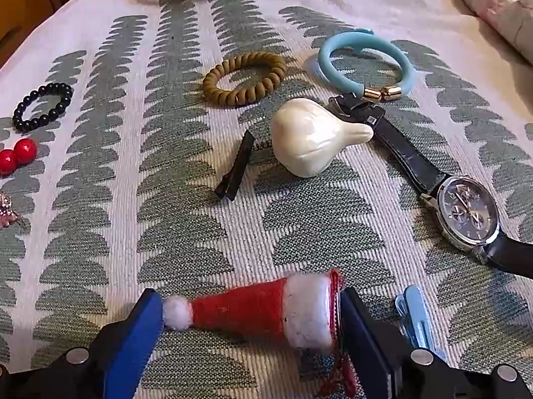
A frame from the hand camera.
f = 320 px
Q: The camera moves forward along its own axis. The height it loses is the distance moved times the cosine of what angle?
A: 34 degrees
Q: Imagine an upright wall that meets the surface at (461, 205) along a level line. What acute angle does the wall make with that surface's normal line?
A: 6 degrees
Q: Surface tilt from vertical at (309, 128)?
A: 57 degrees
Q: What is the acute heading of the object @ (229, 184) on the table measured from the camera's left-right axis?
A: 67 degrees
